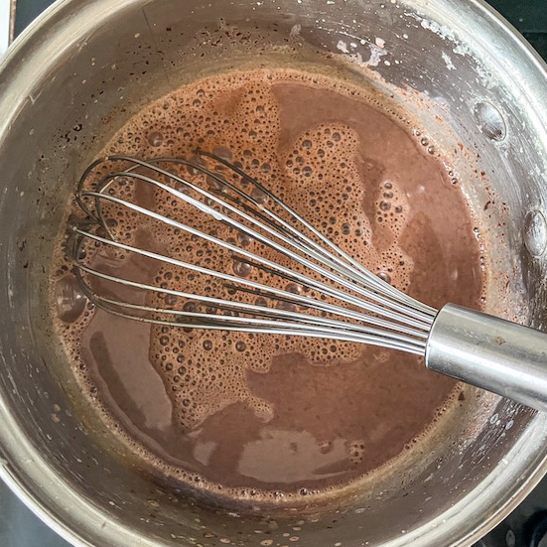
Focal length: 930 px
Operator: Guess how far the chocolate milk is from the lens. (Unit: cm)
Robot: 34.6 cm.
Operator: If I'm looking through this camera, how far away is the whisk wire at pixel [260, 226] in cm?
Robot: 31.8 cm.
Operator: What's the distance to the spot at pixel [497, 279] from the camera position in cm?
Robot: 35.4 cm.
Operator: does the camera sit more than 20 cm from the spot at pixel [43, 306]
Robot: Yes.
